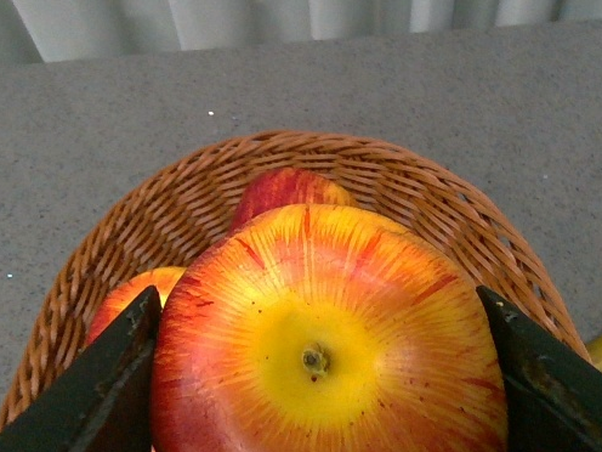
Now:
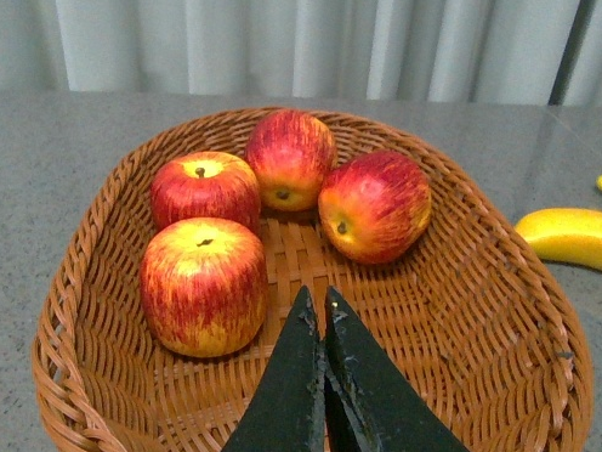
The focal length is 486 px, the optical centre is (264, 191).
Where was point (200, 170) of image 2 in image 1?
hidden
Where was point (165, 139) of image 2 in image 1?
[120, 216]
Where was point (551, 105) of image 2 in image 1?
out of view
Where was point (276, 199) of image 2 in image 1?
hidden
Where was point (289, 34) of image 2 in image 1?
out of view
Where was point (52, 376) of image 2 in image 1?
out of view
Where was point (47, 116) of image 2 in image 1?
[15, 113]
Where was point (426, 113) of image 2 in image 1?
[493, 51]
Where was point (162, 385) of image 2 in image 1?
out of view
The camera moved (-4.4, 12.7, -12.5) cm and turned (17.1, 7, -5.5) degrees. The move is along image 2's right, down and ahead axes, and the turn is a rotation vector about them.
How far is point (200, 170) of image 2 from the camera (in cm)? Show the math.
Same point in image 1: hidden, so can't triangulate
Depth ≈ 30.9 cm
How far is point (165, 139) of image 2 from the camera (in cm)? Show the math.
Same point in image 1: (120, 216)
Lens distortion: small
With the camera's turn undone = (120, 216) rotated by (-17.1, -7, 5.5) degrees = (32, 354)
Parallax in y = 354 - 139 = 215 px
Pixels from centre = 354 - 191 = 163 px
Depth = (focal length × move down - pixels from centre × move ahead) / parallax = (486 × 12.7 - 163 × (-12.5)) / 215 = (6172.2 - (-2037.5)) / 215 = 8209.7 / 215 = 38.2 cm
